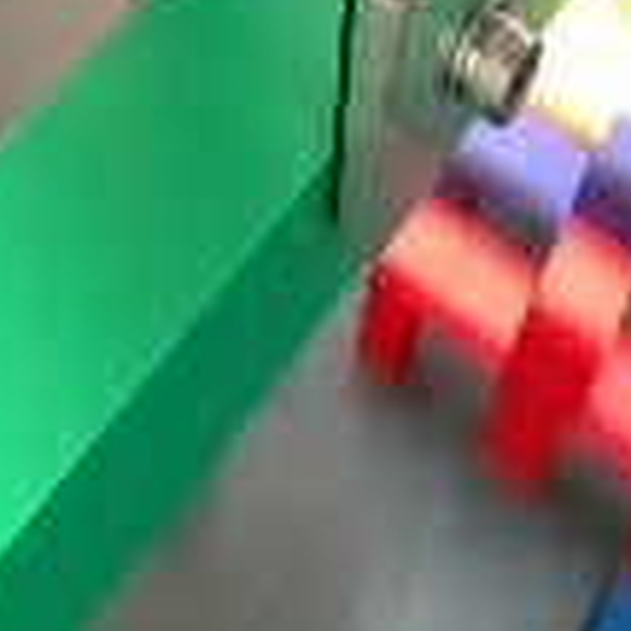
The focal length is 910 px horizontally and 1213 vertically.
Q1. What's the depth of the spot at pixel (x=552, y=341) in this frame? Tell me briefly.
A1. Close to 0.349 meters.

Q2. how far away is the spot at pixel (x=371, y=2) from the camera in this shot
Answer in a sentence.
A2. I'd estimate 0.116 meters.

Q3. What's farther from the viewpoint: the spot at pixel (x=259, y=125) or the spot at pixel (x=435, y=487)? Tell me briefly.
A3. The spot at pixel (x=435, y=487).

Q4. What distance is the spot at pixel (x=125, y=593) from the camera at? Tell me briefly.
A4. Looks like 0.387 meters.

Q5. Let me know the depth of the spot at pixel (x=242, y=610). Tell me briefly.
A5. Close to 0.389 meters.

